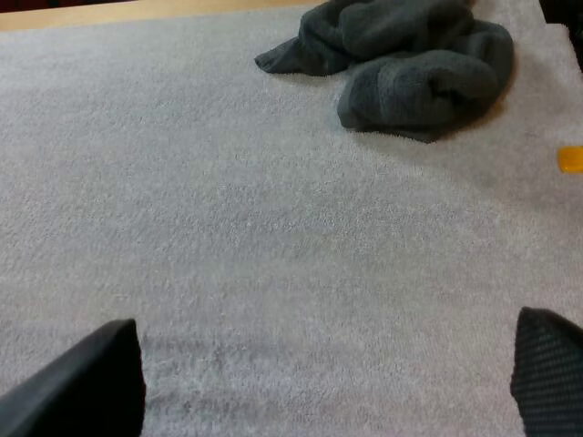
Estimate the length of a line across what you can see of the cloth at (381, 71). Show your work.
Physical size ≈ 24.0 cm
Opposite edges: (266, 71), (510, 71)
Size in the image = 510 − 266 = 244 px
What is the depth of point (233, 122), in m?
0.54
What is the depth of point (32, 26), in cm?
75.6
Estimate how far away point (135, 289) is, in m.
0.42
